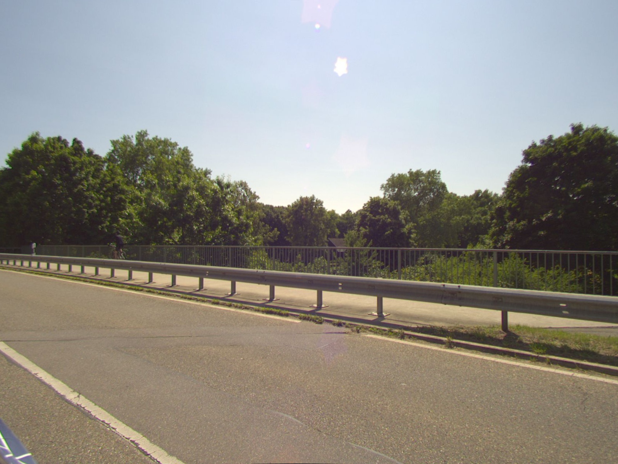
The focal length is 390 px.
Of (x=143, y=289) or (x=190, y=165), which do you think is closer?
(x=143, y=289)

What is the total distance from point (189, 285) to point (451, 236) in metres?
68.1

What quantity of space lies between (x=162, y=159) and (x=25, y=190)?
1930cm

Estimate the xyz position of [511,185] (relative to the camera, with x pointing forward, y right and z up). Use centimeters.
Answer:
(3416, 1770, 399)

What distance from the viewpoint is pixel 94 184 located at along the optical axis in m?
36.8

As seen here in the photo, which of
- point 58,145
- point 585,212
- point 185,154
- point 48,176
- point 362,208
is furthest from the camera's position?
point 185,154

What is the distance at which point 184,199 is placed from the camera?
25.3 metres

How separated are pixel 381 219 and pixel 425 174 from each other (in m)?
34.7

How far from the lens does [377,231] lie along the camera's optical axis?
150ft

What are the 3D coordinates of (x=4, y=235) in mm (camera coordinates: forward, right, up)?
(36563, -29548, -317)

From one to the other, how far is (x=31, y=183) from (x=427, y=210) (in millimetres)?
63190

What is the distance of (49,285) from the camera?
11591 mm

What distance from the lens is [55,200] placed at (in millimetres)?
33490

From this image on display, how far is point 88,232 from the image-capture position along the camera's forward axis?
34.3 m

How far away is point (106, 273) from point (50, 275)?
1946 millimetres

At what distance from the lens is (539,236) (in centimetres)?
3023

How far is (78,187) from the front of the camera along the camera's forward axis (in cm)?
3478

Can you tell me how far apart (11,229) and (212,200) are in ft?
64.0

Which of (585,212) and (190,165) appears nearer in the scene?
(585,212)

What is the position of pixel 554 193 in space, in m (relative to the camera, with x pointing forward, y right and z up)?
(31.76, 19.78, 2.99)

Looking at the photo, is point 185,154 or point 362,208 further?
point 185,154

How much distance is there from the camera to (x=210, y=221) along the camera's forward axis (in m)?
24.8

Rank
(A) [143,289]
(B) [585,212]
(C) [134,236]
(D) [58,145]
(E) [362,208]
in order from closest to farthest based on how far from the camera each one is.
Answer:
(A) [143,289] → (C) [134,236] → (B) [585,212] → (D) [58,145] → (E) [362,208]
